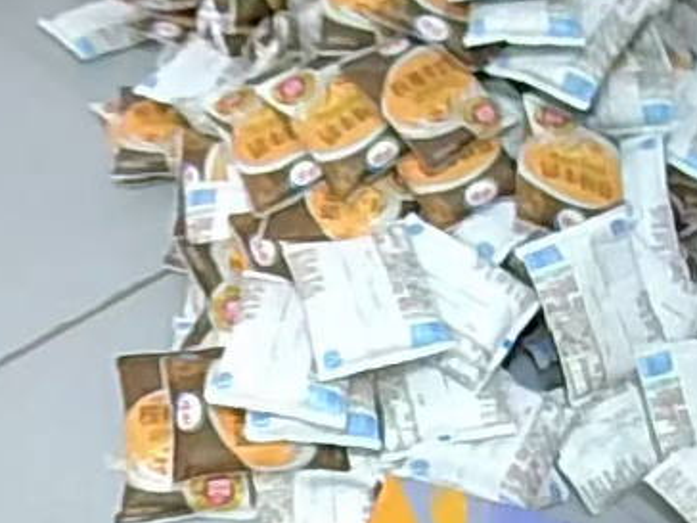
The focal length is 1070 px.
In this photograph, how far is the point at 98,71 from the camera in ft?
3.879

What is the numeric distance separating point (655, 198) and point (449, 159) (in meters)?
0.176

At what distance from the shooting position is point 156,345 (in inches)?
33.81

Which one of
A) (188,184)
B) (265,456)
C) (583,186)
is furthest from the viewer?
(188,184)

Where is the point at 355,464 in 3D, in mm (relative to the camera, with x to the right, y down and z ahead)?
(6, 144, 776)

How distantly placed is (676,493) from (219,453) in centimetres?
32.7

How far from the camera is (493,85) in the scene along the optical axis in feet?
2.986

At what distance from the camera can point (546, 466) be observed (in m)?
0.780

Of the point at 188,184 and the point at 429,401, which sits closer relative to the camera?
the point at 429,401

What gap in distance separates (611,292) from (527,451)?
0.469 ft

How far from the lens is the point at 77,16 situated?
121.0 centimetres

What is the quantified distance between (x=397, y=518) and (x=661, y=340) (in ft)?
0.959

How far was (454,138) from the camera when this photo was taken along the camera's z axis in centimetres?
85.6

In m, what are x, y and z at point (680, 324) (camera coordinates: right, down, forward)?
(0.263, 0.049, 0.839)

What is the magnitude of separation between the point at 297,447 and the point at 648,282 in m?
0.304

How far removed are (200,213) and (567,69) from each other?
12.89 inches

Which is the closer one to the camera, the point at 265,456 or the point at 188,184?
the point at 265,456

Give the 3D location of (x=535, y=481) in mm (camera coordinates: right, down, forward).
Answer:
(133, 155, 767)

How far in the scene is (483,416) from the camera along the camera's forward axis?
76.7cm

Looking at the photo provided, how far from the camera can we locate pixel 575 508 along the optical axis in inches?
31.42

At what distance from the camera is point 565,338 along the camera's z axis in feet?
2.630

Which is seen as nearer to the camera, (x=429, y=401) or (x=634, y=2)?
(x=429, y=401)

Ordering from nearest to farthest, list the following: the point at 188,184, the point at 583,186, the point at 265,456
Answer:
the point at 265,456 < the point at 583,186 < the point at 188,184
